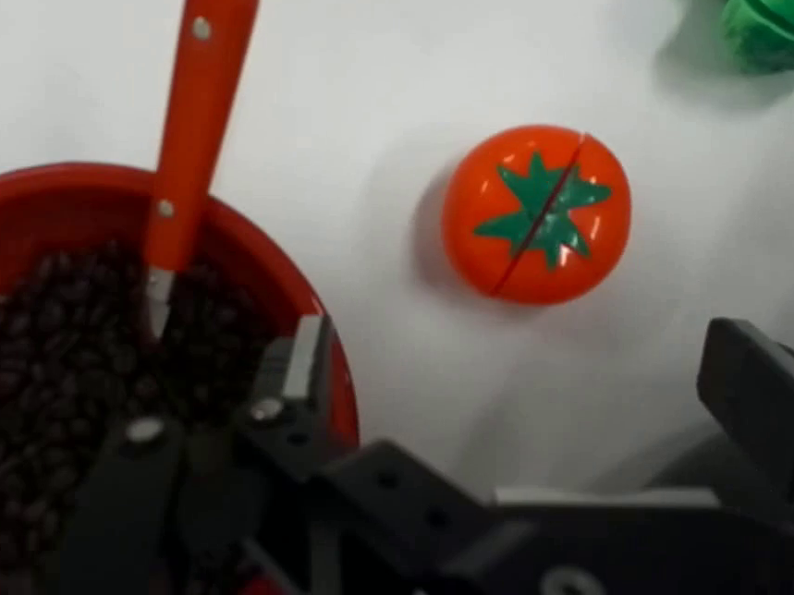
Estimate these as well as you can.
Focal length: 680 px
The depth of the red-handled spoon is one hundred seventy-three millimetres.
In camera coordinates, the orange has a depth of one hundred ninety-seven millimetres.
A gripper closing on the orange needs an opening of about fifty-seven millimetres.
